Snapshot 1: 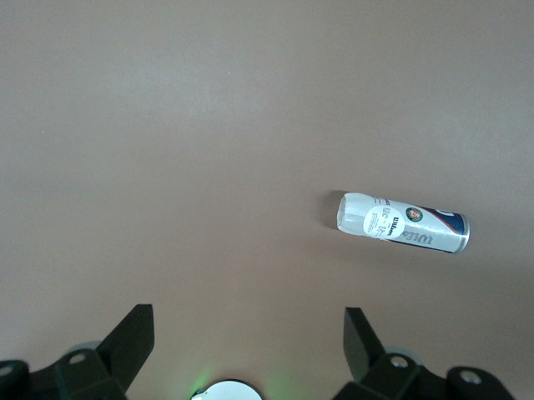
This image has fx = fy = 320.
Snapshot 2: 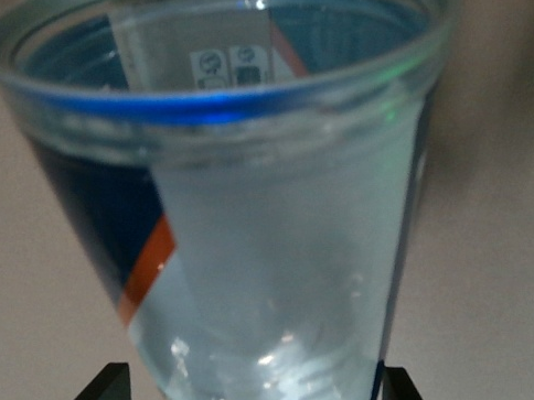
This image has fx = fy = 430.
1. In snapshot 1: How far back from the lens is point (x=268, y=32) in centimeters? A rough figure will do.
about 57 centimeters
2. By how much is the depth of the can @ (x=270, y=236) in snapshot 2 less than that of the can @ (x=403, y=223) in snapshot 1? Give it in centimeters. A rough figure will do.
46 centimeters
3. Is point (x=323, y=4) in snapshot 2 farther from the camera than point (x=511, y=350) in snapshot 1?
no
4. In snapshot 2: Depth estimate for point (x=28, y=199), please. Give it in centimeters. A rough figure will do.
about 15 centimeters
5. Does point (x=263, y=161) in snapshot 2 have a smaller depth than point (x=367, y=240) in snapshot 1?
yes
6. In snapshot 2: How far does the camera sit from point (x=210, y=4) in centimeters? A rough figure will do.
about 11 centimeters
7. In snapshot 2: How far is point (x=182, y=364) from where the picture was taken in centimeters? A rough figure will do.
about 10 centimeters
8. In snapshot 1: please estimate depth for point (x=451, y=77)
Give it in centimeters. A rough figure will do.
about 56 centimeters
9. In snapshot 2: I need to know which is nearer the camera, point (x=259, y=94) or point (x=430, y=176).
point (x=259, y=94)
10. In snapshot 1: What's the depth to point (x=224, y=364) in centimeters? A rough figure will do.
about 71 centimeters
